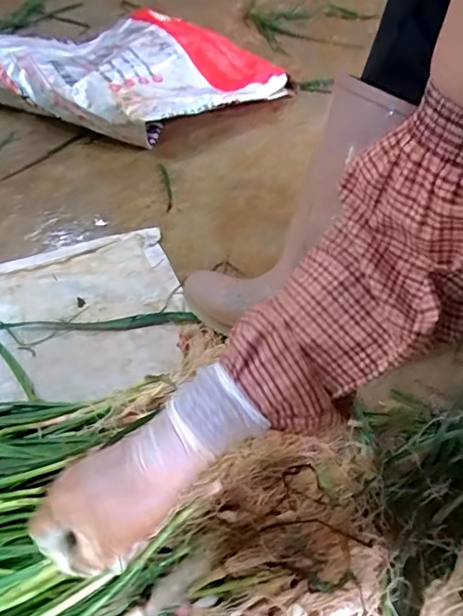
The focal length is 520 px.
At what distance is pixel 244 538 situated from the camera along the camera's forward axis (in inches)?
17.58

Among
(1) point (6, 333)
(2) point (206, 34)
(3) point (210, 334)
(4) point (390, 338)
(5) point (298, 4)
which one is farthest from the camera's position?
(5) point (298, 4)

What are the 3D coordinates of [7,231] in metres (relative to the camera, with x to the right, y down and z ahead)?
(-0.383, -0.132, 0.917)

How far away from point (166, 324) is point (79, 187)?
41.2cm

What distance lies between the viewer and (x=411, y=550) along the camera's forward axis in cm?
48.0

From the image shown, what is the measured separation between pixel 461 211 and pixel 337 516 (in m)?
0.320

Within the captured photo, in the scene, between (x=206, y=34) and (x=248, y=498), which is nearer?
(x=248, y=498)

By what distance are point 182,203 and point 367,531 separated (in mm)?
619

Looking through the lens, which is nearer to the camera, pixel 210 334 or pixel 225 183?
pixel 210 334

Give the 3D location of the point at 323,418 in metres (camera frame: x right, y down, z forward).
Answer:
(0.063, 0.075, 0.346)

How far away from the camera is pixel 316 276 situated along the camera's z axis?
1.118 feet

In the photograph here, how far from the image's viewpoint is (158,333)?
0.714m

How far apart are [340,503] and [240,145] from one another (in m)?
0.746

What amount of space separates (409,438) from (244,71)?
0.865 meters

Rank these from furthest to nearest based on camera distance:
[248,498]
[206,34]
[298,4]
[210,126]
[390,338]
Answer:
[298,4] > [206,34] > [210,126] > [248,498] > [390,338]

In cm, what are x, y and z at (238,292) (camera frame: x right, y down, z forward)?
(1.0, -1.9, 64.1)

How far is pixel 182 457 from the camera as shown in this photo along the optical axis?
0.329 m

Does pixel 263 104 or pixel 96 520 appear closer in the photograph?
pixel 96 520

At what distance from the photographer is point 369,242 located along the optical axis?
32.3cm

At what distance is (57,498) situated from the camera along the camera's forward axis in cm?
34.3

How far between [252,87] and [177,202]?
1.112ft

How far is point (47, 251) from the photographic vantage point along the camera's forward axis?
2.754 ft

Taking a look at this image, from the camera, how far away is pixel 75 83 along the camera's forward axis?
1.000 meters
